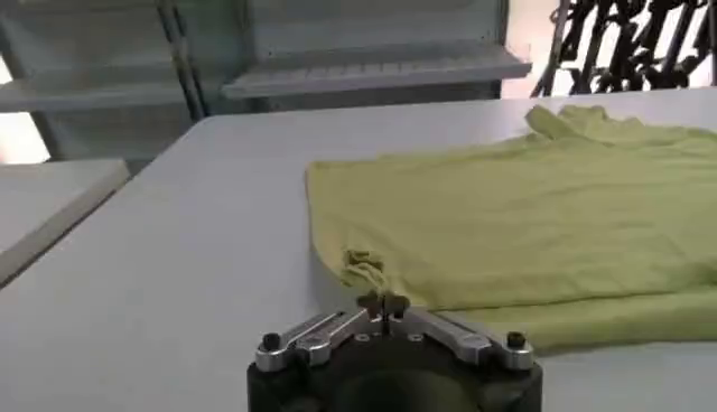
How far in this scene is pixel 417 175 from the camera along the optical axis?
431 millimetres

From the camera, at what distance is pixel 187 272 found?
1.055 feet

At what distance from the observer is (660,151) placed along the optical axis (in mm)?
436

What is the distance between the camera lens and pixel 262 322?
0.884 feet

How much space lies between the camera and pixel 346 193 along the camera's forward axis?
40.8cm

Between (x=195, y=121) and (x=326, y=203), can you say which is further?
(x=195, y=121)

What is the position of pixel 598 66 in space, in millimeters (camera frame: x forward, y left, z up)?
(1115, -728, 438)

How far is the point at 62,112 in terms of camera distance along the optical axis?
148.9cm

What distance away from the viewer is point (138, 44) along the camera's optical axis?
1.38m

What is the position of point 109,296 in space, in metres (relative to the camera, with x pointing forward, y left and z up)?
(0.304, 0.207, -0.071)

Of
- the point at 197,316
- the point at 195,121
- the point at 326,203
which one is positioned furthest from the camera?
the point at 195,121

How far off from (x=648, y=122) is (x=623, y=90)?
2.705 feet

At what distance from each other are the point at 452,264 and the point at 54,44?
69.75 inches

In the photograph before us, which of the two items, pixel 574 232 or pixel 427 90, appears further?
pixel 427 90

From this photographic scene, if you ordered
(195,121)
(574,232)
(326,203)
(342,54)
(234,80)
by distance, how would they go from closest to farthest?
(574,232) → (326,203) → (195,121) → (234,80) → (342,54)

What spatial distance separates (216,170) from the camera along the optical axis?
1.592 ft

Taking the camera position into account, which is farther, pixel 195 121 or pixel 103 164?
pixel 195 121

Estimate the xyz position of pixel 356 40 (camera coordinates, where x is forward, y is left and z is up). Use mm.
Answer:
(1341, 10, 617)

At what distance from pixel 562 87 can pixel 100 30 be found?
169.5 centimetres

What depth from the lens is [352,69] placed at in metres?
1.14

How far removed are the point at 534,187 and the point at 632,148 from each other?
0.17 meters

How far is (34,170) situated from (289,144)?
1.203 ft
